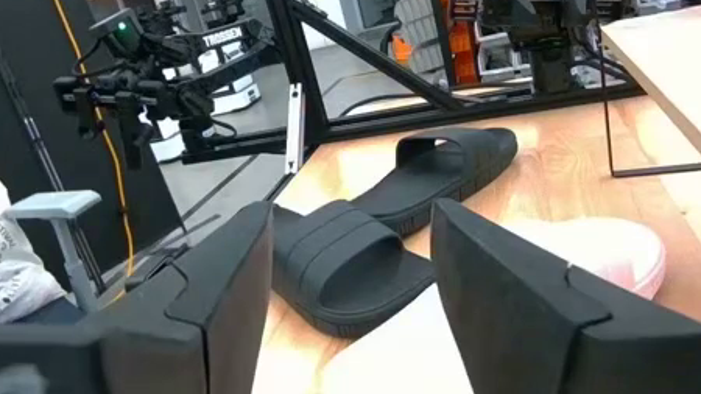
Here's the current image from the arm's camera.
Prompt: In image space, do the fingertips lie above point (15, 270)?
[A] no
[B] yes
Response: B

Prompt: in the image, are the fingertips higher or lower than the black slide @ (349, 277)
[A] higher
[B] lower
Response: A

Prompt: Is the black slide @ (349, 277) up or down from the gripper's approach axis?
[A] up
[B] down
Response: B

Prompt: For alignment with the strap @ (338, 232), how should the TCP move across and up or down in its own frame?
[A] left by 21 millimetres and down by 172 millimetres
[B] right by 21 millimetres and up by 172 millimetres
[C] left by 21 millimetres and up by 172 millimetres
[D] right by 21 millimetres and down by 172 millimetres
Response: D

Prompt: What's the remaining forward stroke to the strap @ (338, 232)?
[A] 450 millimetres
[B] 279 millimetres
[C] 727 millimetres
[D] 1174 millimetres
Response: B

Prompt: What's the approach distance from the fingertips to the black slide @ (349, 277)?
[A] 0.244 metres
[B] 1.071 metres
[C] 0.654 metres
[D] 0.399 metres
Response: A

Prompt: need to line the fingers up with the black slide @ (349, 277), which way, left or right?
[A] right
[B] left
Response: A

